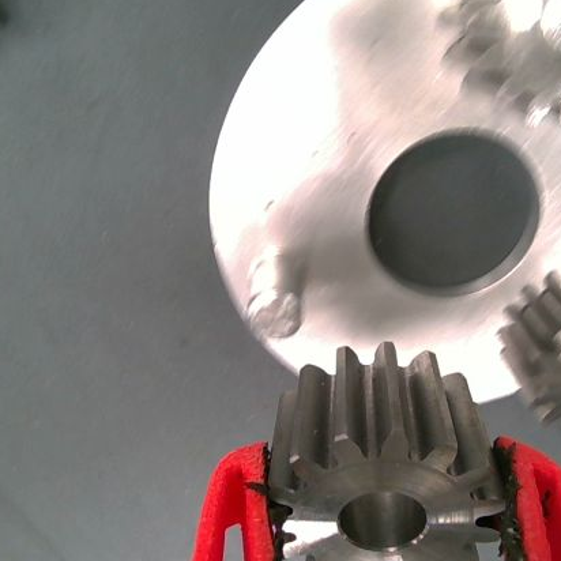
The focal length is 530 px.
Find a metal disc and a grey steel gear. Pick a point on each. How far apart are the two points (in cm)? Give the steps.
Metal disc: at (353, 82), depth ~ 13.2 cm
Grey steel gear: at (384, 474), depth ~ 8.3 cm
Offset in the image plane ~ 8.4 cm
Depth offset = 13.2 - 8.3 = 4.9 cm
Total distance = sqrt(offset in the image plane**2 + depth offset**2) = sqrt(8.4**2 + 4.9**2) = 9.7 cm
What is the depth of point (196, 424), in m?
0.196
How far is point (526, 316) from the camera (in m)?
0.160
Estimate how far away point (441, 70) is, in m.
0.131
